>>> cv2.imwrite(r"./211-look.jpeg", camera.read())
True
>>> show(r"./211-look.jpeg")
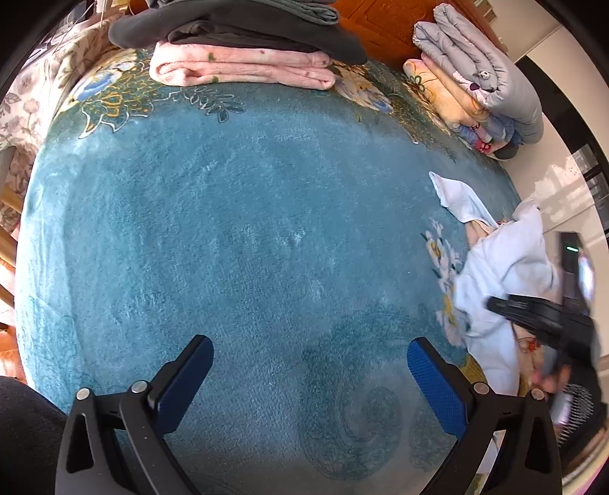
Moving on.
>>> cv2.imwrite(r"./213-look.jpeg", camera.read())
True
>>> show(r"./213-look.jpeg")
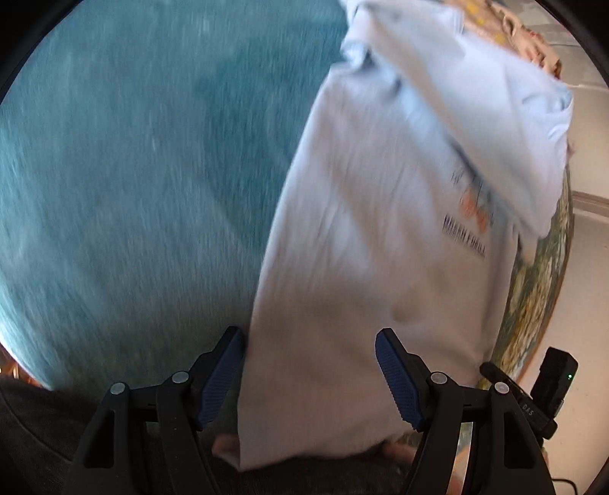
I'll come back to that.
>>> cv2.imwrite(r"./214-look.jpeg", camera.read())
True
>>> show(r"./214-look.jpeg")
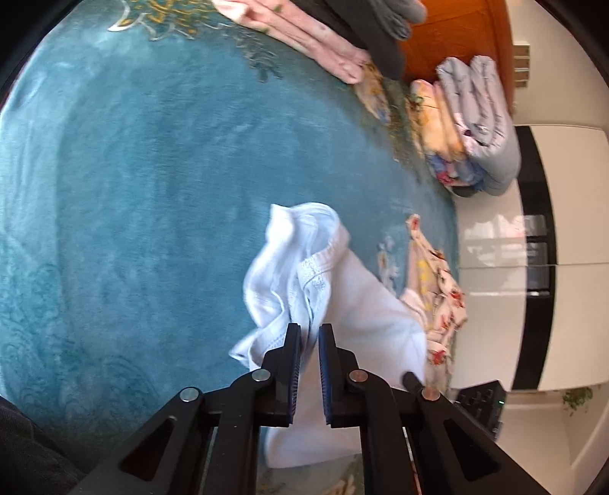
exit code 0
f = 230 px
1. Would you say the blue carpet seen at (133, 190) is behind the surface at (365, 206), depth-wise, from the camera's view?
No.
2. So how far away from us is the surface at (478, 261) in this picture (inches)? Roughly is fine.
50 inches.
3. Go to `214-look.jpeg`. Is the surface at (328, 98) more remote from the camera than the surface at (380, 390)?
Yes.
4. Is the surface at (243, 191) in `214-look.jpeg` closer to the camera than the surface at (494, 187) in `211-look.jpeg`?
Yes.
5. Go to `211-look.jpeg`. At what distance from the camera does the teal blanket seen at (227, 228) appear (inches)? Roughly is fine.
7 inches.
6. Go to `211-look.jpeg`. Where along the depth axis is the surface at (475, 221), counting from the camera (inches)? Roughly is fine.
14 inches.
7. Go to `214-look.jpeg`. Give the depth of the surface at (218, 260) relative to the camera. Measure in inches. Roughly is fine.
6 inches.
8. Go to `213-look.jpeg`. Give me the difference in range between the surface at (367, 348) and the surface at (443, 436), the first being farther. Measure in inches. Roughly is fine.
4 inches.
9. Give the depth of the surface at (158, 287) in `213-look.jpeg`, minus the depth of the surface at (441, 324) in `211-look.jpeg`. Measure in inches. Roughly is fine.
-5 inches.
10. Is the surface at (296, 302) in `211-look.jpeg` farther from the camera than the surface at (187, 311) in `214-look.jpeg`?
Yes.
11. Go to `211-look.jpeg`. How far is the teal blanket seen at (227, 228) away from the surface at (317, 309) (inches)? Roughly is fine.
4 inches.
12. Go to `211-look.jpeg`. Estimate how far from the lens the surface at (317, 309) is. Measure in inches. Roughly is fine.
7 inches.
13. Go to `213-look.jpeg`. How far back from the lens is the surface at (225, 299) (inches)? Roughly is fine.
5 inches.
